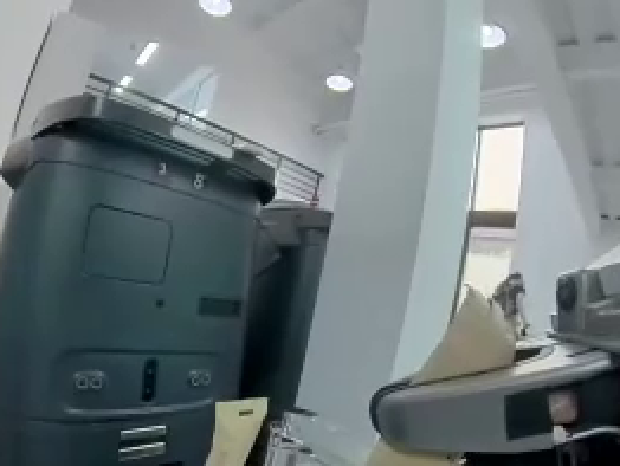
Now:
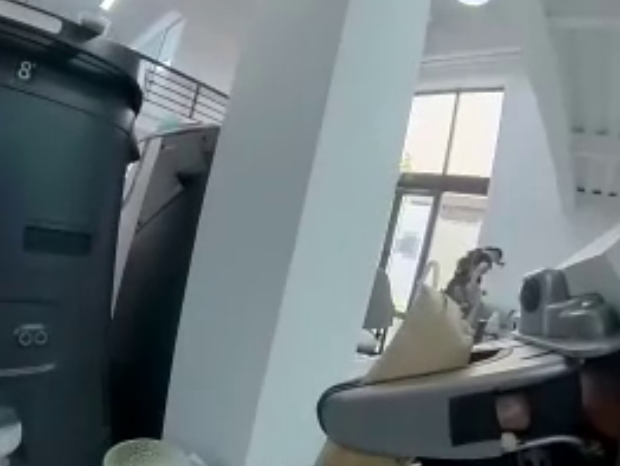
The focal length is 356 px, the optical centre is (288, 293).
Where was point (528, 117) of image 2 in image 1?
[549, 149]
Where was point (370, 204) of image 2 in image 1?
[446, 276]
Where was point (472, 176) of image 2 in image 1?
[499, 210]
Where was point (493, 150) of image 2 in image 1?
[518, 183]
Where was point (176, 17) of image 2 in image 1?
[208, 72]
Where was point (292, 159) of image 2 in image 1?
[399, 252]
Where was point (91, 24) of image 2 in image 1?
[250, 150]
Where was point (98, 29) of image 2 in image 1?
[254, 154]
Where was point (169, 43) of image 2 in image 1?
[204, 96]
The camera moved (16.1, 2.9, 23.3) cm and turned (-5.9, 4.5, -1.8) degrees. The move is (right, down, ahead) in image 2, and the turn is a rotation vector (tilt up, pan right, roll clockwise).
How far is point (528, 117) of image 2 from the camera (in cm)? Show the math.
In image 1: (549, 149)
Lens distortion: too large to triangulate
Estimated depth ~ 418.6 cm
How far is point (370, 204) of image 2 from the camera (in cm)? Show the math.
In image 1: (446, 276)
Lens distortion: too large to triangulate
Estimated depth ~ 51.6 cm
